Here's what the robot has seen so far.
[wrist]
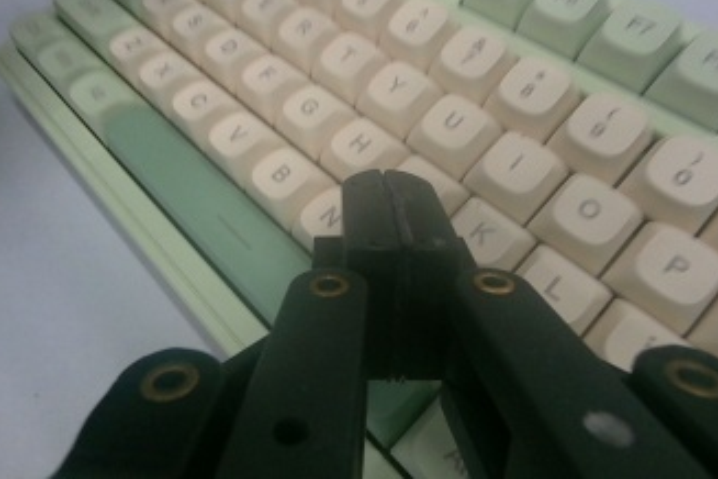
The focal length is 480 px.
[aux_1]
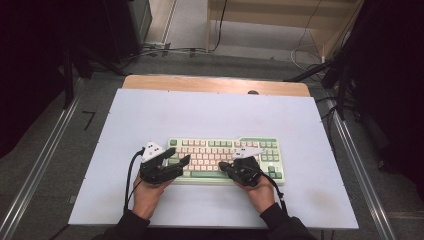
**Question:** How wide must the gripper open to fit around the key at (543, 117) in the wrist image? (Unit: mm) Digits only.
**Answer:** 16

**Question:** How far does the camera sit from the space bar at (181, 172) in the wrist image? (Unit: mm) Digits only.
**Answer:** 127

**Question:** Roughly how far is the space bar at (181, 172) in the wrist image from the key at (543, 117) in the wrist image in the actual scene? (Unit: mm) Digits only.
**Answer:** 92

